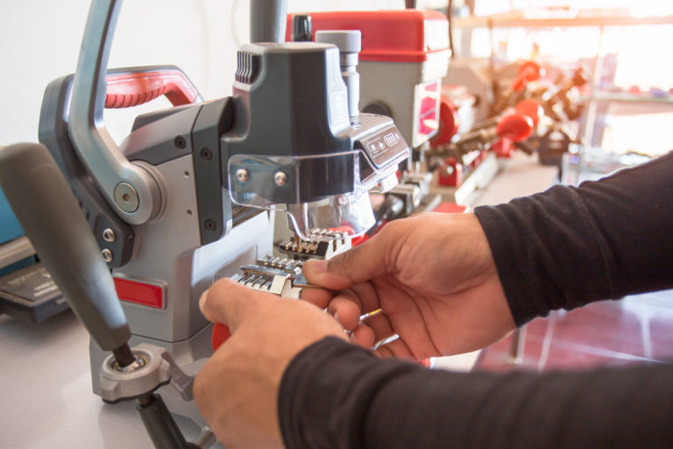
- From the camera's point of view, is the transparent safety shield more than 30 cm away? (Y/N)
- Y.
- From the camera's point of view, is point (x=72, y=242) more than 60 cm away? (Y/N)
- N.
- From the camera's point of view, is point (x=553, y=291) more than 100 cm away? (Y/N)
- N.
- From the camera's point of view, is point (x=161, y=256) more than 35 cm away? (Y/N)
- Y.
